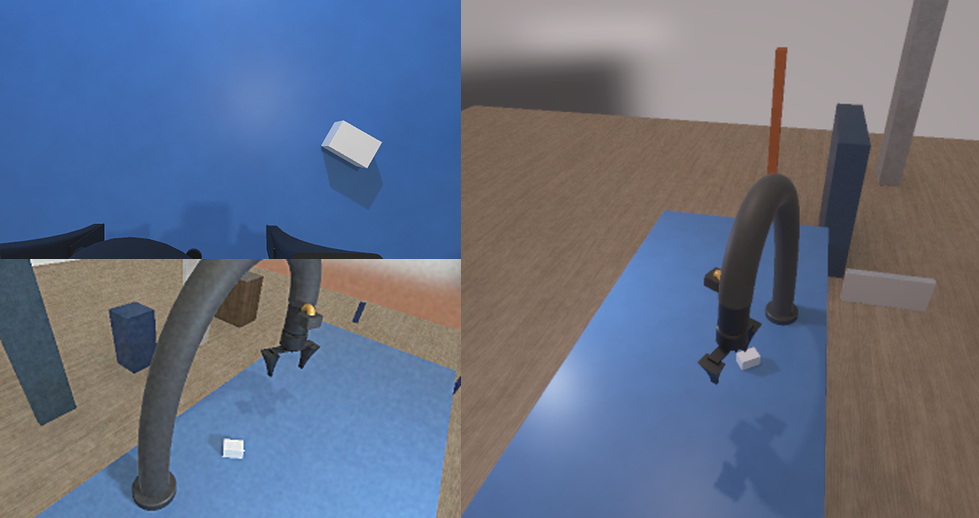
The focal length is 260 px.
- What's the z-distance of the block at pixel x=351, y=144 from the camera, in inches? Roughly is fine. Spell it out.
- Eleven inches.
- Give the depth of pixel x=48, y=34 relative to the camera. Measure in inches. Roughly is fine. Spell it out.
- Thirteen inches.
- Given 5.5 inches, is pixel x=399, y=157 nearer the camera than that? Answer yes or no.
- No.
